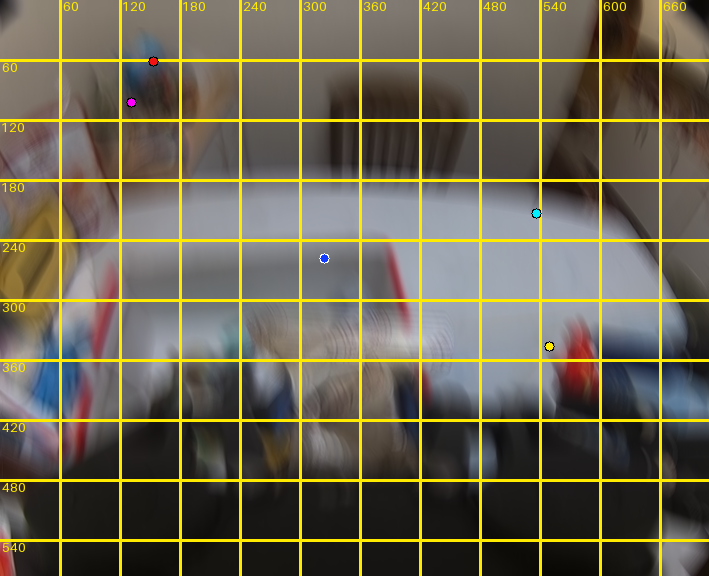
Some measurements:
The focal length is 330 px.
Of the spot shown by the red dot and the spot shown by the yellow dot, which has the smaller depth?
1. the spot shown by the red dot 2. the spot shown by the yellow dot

2

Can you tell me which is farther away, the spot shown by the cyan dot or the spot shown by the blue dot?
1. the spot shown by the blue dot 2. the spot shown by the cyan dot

2

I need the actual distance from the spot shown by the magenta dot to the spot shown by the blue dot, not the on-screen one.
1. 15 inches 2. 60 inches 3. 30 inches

3

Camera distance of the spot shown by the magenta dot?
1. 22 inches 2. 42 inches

1

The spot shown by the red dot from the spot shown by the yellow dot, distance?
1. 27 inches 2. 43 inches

2

